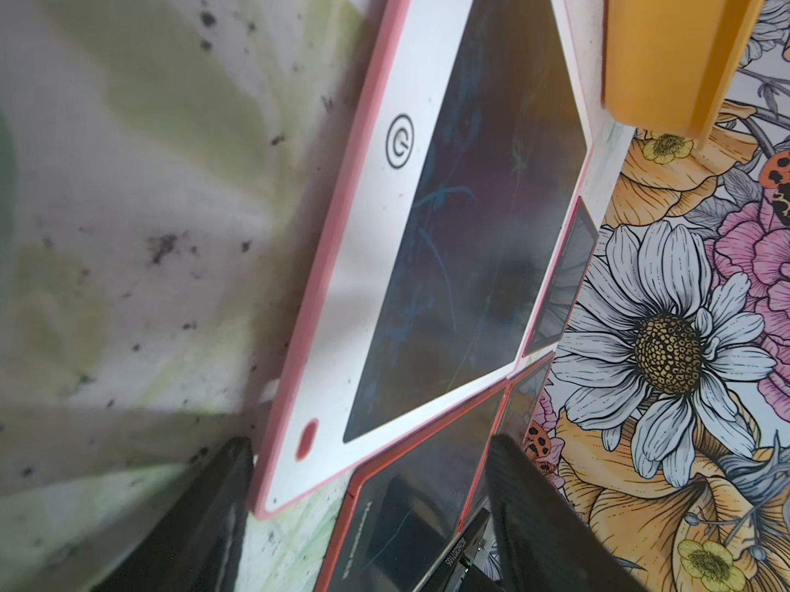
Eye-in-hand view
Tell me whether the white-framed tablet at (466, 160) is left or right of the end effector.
Right
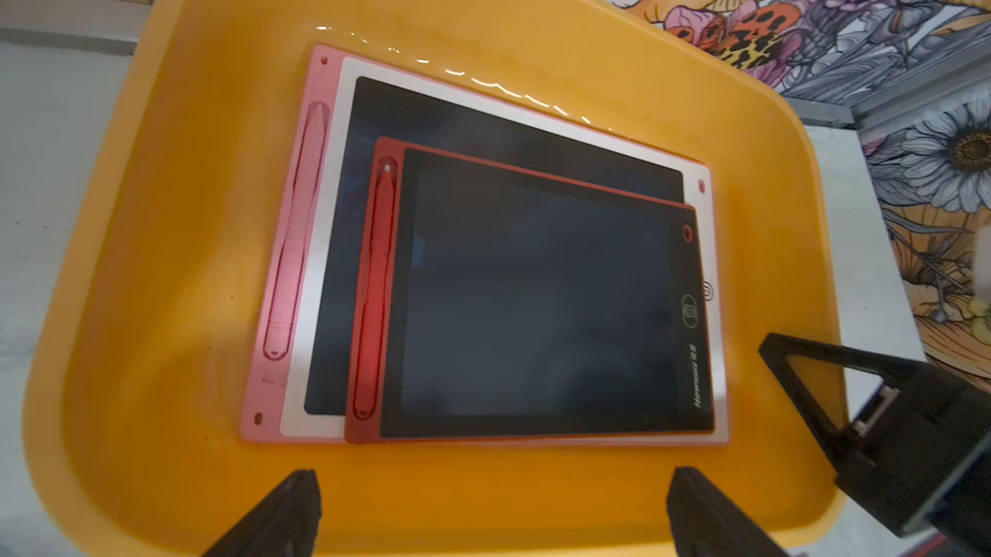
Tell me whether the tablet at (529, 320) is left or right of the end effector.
Right
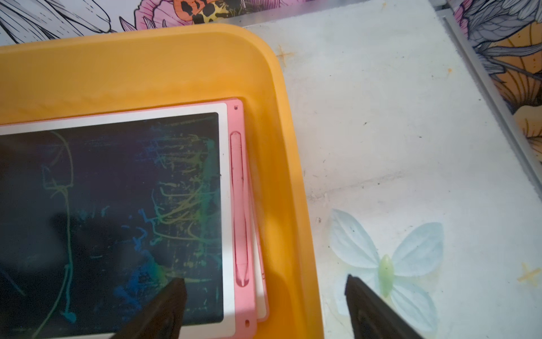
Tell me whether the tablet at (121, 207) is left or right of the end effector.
Left
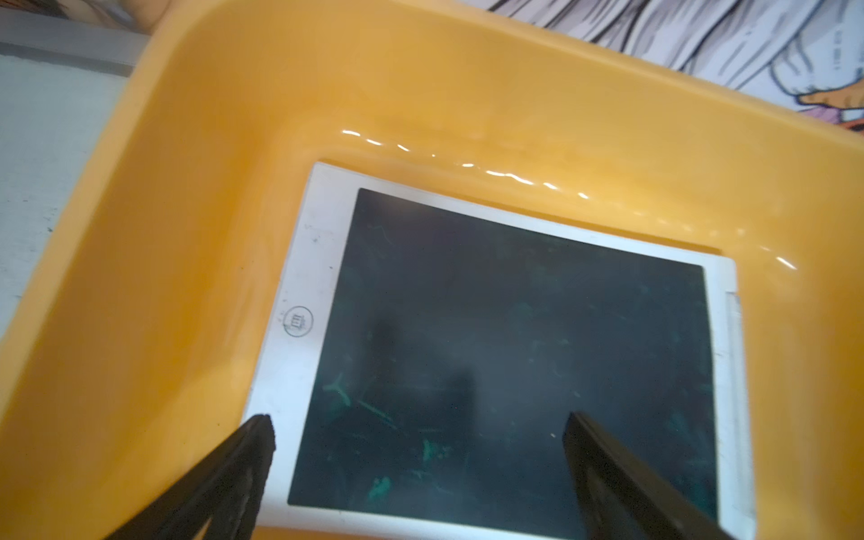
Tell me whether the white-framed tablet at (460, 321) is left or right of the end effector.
Right
